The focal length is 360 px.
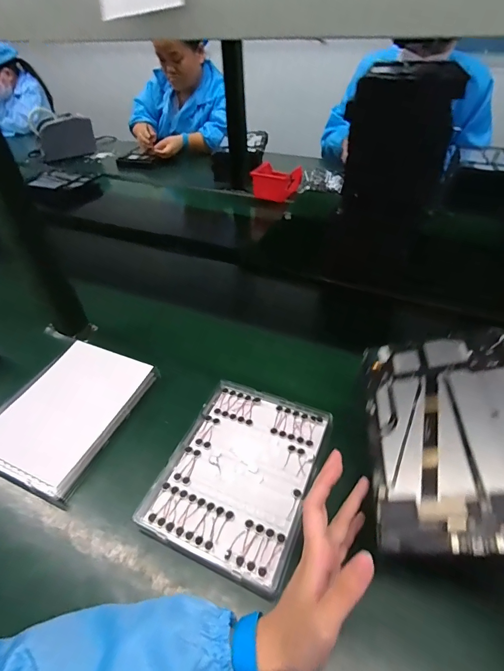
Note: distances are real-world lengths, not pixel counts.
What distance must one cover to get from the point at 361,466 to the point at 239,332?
1.222 feet

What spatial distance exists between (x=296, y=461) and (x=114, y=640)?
9.40 inches

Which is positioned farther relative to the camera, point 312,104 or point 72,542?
point 312,104

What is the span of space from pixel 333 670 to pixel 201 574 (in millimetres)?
144

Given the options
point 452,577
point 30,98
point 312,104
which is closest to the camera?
point 452,577

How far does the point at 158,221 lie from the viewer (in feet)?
5.091

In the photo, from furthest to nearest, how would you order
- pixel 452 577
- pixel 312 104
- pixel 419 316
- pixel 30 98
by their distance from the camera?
pixel 30 98 → pixel 312 104 → pixel 419 316 → pixel 452 577

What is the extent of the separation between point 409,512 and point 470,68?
1.316 m

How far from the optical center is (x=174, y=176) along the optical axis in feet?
4.789

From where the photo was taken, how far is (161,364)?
0.633 m

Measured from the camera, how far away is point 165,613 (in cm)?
29.5

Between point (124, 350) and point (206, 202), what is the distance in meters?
0.932

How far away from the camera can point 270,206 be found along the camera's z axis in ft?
3.656

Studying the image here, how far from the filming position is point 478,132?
117.6cm

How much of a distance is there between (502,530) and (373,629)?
16.0 cm

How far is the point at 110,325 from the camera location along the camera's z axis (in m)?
0.767

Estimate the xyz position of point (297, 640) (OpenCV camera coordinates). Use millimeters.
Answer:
(33, 220, 260)

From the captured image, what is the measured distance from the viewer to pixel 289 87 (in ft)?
4.057

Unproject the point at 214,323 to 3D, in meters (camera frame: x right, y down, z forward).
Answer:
(-0.069, -0.022, 0.668)

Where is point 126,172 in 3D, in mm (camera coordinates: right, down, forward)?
(-482, -629, 1386)

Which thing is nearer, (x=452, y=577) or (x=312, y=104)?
(x=452, y=577)

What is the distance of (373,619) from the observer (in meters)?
0.343

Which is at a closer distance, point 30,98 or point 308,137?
point 308,137
